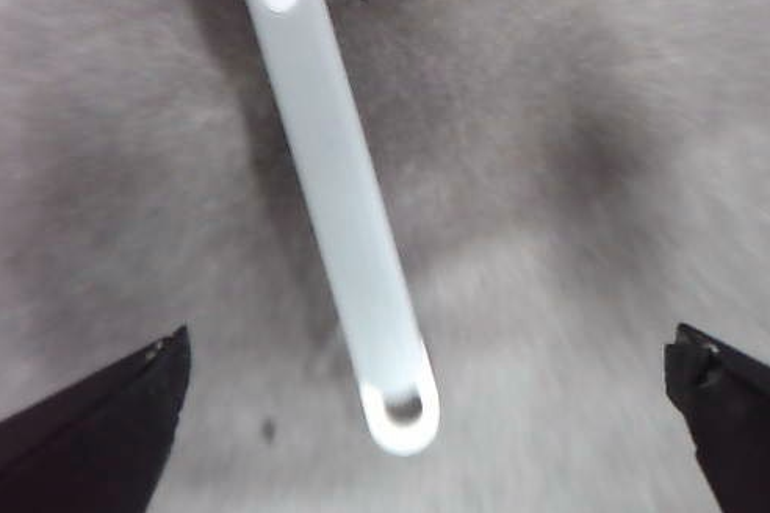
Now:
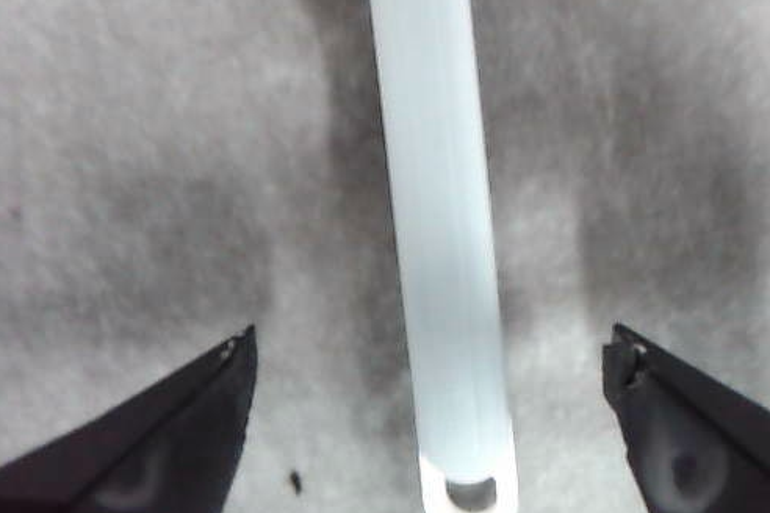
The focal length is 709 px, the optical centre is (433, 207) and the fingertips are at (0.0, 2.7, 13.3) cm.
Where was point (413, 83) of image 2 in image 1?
[303, 103]
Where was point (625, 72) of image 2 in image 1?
[462, 72]
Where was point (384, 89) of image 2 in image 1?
[283, 112]
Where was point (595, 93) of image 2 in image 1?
[443, 90]
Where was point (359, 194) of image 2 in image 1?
[280, 198]
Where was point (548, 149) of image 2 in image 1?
[417, 138]
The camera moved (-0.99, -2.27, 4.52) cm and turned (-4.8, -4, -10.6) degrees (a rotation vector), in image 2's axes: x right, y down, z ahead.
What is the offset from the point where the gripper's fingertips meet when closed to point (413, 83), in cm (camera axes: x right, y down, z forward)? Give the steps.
Same point in image 1: (303, 103)
Lens distortion: small
Without the rotation = (303, 103) rotated by (4.8, 4, 10.6) degrees = (378, 25)
Shift in y = 25 - 83 = -58 px
Pixels from centre = 25 - 207 = -182 px
Depth = (focal length × move down - pixels from centre × move ahead) / shift = (709 × (-2.27) - (-182) × 4.52) / (-58) = (-1609.43 - (-822.64)) / (-58) = -786.79 / (-58) = 13.6 cm
Right of the camera = (x - centre x) × depth / focal length = (413 - 433) × 13.6 / 709 = -0.4 cm
Down from the camera = (y - centre y) × depth / focal length = (83 - 207) × 13.6 / 709 = -2.4 cm
From the fingertips = (right, down, depth) - fingertips = (-0.4, -2.4, 13.6) - (0.0, 2.7, 13.3) = (-0.4, -5.1, 0.3) cm
Between the fingers? no
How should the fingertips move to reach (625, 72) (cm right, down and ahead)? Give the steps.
Same point in image 1: (462, 72)
Lens distortion: small
Without the rotation = (462, 72) rotated by (4.8, 4, 10.6) degrees = (543, 21)
Shift in x = 543 - 625 = -82 px
Pixels from centre = 543 - 433 = 110 px
Depth = (focal length × move right - pixels from centre × move ahead) / shift = (709 × (-0.99) - 110 × 4.52) / (-82) = (-701.91 - 497.2) / (-82) = -1199.11 / (-82) = 14.6 cm
Right of the camera = (x - centre x) × depth / focal length = (625 - 433) × 14.6 / 709 = 4.0 cm
Down from the camera = (y - centre y) × depth / focal length = (72 - 207) × 14.6 / 709 = -2.8 cm
From the fingertips = (right, down, depth) - fingertips = (4.0, -2.8, 14.6) - (0.0, 2.7, 13.3) = (4.0, -5.5, 1.3) cm
Between the fingers? no
